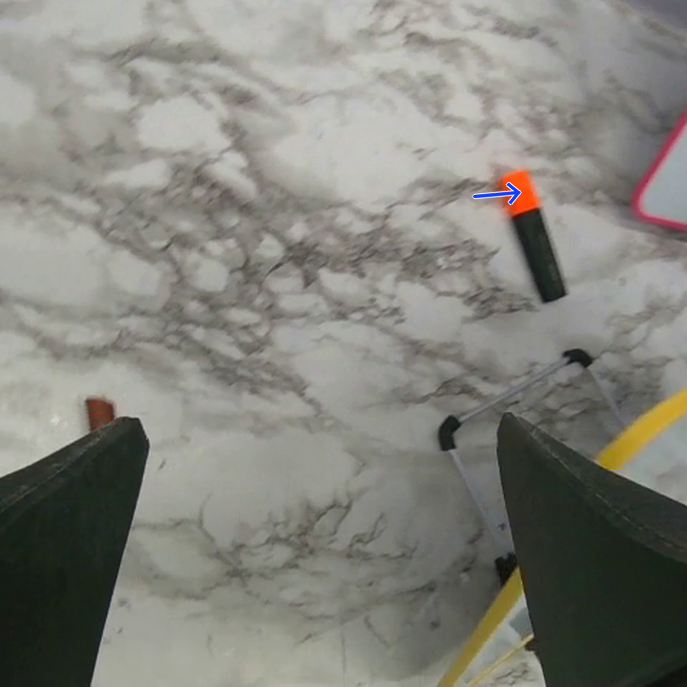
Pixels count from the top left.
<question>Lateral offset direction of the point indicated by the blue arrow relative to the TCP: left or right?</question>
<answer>right</answer>
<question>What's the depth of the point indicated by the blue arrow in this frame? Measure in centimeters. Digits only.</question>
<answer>48.1</answer>
